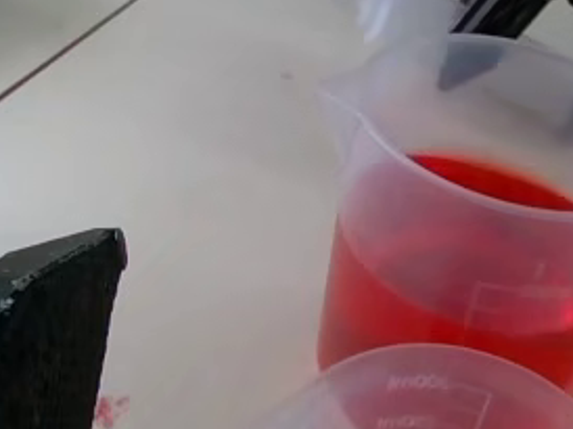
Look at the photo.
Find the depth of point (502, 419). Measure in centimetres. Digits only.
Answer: 17.4
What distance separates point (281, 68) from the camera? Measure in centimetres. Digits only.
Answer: 42.0
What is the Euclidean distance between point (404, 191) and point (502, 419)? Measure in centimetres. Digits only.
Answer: 5.9
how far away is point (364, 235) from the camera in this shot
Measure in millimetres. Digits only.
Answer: 218
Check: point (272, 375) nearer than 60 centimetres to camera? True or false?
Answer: True
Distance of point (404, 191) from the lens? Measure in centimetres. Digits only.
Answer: 20.0
